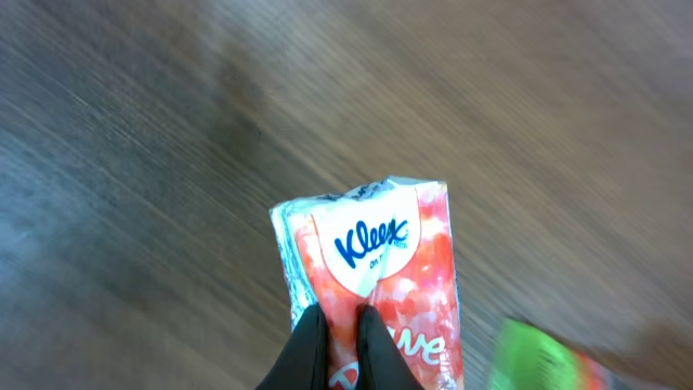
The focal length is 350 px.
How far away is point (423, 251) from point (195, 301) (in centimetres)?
8.5

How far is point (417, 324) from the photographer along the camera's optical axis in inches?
3.78

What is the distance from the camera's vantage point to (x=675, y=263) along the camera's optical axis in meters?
0.148

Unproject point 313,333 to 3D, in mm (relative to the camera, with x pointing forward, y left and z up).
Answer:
(75, 6, -30)

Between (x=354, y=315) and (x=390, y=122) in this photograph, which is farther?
(x=390, y=122)

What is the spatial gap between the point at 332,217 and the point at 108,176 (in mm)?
89

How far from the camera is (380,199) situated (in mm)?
88

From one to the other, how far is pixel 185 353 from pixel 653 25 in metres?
0.226

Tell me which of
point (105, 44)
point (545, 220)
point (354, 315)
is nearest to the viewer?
point (354, 315)

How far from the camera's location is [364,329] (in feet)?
0.255

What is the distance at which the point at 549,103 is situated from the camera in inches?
5.49

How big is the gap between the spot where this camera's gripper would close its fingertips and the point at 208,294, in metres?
0.058

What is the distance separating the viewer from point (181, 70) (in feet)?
0.404

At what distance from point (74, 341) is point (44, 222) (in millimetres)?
43

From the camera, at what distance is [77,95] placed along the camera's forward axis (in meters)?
0.120

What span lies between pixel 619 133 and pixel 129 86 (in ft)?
0.625

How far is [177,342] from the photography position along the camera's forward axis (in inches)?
4.97

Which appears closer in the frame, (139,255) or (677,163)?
(139,255)

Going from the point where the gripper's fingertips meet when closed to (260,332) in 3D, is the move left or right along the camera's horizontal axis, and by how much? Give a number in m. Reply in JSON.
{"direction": "left", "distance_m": 0.030}

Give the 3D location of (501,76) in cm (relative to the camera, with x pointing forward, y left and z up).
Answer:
(13.7, -6.2, 4.6)

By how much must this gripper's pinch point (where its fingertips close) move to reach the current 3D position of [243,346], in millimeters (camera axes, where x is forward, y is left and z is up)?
(34, 37, -21)

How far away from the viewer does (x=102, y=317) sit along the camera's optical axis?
0.123 m

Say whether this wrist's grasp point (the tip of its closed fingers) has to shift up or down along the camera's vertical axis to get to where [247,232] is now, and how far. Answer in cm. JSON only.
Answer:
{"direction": "up", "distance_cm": 2.1}

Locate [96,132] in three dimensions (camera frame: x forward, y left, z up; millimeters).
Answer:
(121, 85, 21)

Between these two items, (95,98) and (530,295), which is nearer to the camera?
(95,98)

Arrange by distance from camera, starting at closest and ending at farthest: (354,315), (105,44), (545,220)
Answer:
(354,315), (105,44), (545,220)

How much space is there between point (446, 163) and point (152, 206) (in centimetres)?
10.9
